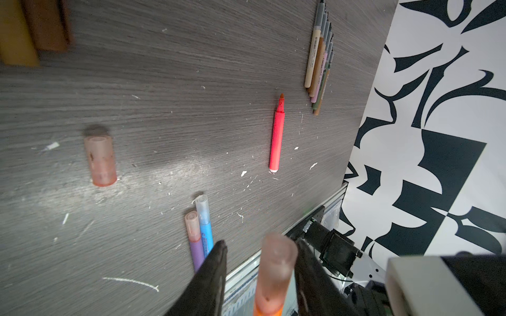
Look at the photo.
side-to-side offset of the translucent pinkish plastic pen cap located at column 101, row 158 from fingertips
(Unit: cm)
left by 11.7
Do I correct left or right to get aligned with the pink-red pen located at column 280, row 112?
right
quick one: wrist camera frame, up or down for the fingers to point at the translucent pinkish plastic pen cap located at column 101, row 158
up
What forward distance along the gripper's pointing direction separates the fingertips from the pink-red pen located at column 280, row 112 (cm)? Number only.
20.0
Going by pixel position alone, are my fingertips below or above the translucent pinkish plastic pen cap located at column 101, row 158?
below
